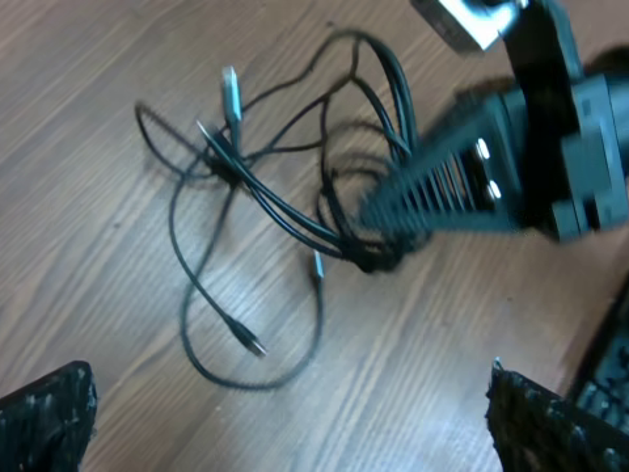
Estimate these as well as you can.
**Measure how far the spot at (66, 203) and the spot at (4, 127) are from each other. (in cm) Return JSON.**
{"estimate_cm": 9.4}

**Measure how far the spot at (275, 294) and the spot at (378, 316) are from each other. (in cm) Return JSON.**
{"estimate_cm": 10.6}

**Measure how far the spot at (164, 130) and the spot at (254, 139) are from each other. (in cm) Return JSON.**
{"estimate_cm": 9.0}

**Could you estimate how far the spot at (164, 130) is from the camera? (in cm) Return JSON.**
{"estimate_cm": 41.9}

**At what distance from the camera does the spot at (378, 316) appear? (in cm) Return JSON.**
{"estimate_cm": 43.0}

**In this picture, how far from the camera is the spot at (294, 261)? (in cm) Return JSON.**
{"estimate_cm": 42.2}

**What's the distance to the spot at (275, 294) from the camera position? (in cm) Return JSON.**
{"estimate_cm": 41.1}

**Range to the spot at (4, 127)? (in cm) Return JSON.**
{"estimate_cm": 38.4}

